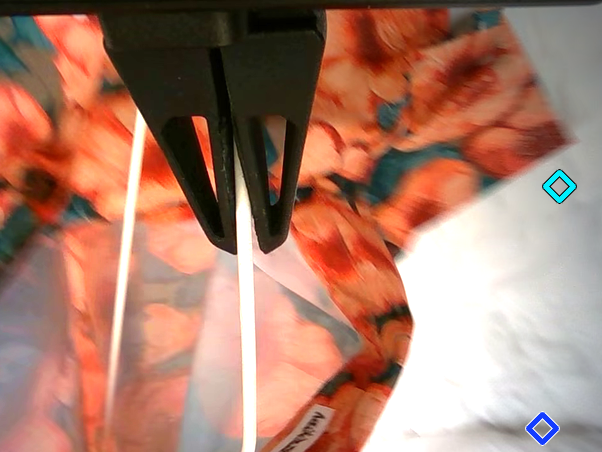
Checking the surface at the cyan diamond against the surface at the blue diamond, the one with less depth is the surface at the cyan diamond.
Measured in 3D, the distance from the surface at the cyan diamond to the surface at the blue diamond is 50.7 centimeters.
